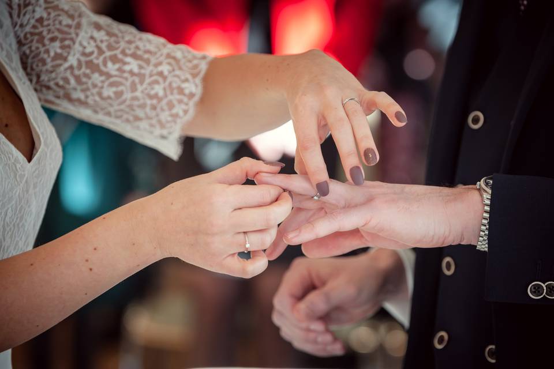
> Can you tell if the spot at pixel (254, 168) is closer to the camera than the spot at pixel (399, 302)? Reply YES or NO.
YES
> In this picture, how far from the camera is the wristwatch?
Estimated at 0.673 m.
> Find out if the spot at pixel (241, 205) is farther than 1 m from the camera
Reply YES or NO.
NO
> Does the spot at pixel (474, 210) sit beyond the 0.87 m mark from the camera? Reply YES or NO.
NO
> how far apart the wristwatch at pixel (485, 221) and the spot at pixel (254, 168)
Around 0.198 m, point to point.
